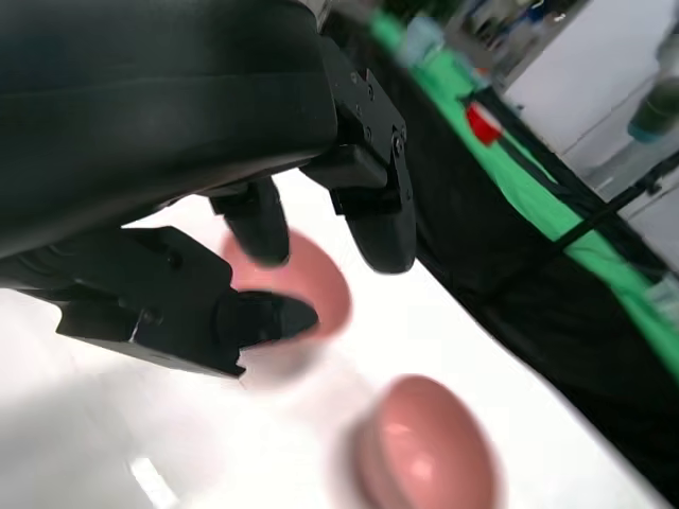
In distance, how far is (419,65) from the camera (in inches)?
37.73

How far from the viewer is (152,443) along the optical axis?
0.810 feet

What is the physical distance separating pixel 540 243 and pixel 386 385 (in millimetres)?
574

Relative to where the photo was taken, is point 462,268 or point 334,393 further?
point 462,268

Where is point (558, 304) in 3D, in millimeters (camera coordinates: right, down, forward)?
(441, 104, 865)

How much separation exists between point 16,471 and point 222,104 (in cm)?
23.4

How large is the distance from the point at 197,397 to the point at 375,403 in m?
0.165

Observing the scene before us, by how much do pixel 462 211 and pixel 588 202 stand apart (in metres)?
0.411

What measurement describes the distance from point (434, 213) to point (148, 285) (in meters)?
0.886

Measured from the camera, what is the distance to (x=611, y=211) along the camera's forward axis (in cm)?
74.8

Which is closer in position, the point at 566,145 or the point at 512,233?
the point at 512,233

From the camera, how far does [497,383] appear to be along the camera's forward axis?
0.535 metres

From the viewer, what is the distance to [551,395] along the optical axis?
61.3cm

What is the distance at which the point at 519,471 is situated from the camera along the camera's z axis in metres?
0.451

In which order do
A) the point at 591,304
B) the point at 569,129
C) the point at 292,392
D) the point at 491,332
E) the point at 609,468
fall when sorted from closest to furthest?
the point at 292,392, the point at 609,468, the point at 591,304, the point at 491,332, the point at 569,129

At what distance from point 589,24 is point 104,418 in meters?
2.047

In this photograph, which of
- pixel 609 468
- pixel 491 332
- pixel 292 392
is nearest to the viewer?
pixel 292 392

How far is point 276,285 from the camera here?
15.66 inches

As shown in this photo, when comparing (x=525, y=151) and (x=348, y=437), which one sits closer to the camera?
(x=348, y=437)

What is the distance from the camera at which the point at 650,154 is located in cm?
148.4

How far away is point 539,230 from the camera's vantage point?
830 millimetres

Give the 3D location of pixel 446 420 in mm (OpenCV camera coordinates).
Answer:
(86, 142, 357)

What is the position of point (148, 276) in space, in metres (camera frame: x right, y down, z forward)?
(-0.042, 0.005, 0.090)
